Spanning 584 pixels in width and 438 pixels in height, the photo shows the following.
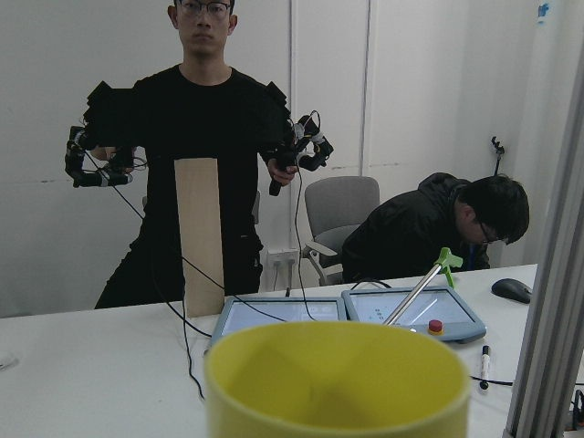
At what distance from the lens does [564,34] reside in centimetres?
203.0

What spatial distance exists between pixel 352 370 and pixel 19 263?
244.6 cm

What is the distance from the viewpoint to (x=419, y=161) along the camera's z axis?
98.36 inches

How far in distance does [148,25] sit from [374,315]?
1.738 m

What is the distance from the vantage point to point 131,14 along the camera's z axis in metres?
1.953

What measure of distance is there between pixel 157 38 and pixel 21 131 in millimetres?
771

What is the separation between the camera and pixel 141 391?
0.795 meters

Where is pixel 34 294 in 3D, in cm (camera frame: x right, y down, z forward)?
(-134.5, 38.0, 220.5)

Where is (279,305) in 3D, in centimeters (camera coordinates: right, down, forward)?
(-3.1, 20.6, 104.5)

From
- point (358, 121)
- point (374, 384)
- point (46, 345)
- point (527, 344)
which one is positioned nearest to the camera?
point (374, 384)

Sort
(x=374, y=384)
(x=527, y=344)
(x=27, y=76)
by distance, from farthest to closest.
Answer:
(x=27, y=76), (x=527, y=344), (x=374, y=384)

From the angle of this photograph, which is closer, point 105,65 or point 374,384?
point 374,384

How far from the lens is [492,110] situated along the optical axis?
2.504 m

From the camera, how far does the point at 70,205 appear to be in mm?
2124

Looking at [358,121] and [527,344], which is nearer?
[527,344]

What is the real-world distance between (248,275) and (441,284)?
1.885ft

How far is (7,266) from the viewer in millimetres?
2133

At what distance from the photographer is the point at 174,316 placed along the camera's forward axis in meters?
1.057

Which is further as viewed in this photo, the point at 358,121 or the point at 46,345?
the point at 358,121

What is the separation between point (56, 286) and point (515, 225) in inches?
84.93

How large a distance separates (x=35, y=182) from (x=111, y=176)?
1.175 m

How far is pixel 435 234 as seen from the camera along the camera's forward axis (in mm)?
1434

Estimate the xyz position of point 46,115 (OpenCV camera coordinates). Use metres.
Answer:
(-1.151, -0.497, 1.985)
